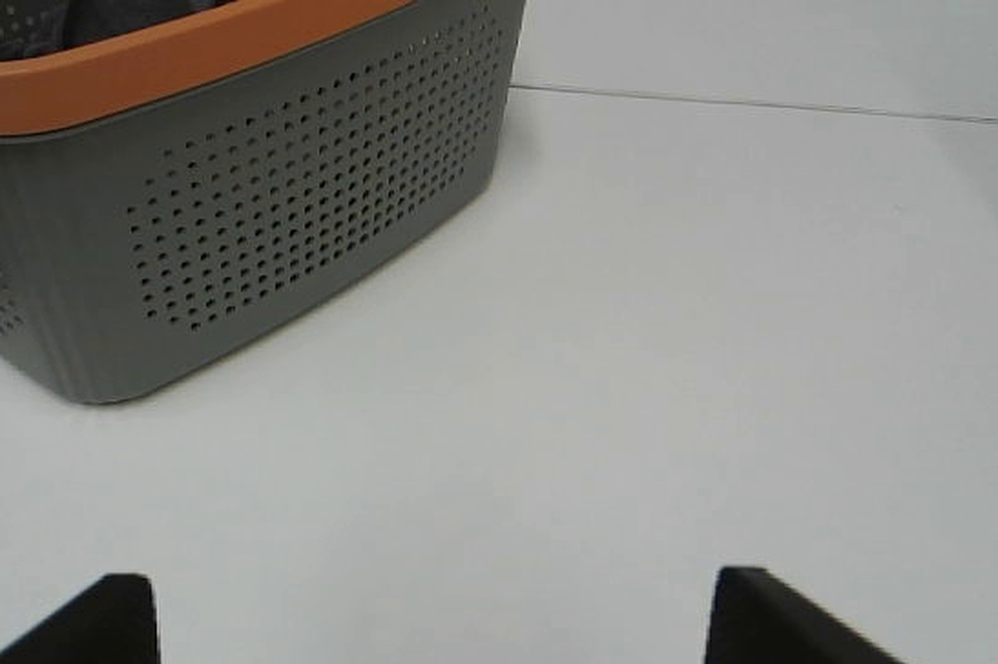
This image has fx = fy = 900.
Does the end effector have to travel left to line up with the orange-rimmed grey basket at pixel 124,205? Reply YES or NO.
YES
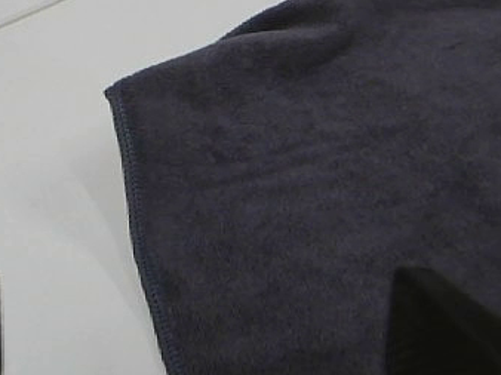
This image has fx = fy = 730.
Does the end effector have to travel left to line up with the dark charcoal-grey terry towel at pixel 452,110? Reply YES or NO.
NO
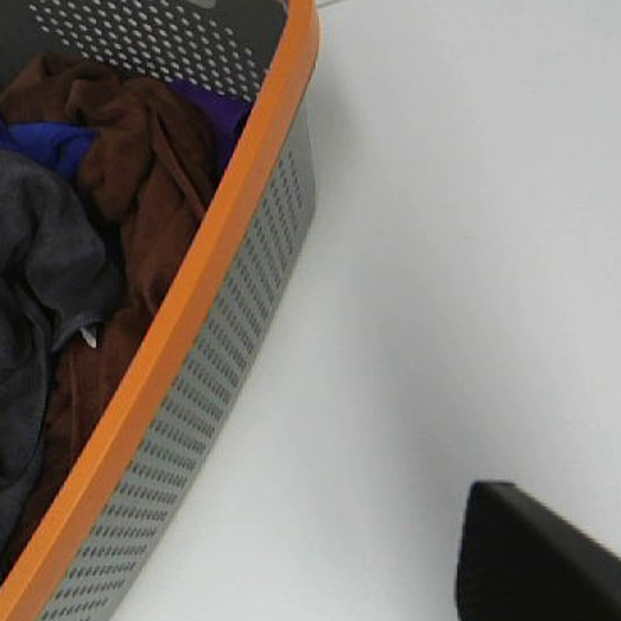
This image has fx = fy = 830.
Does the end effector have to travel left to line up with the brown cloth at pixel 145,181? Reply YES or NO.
YES
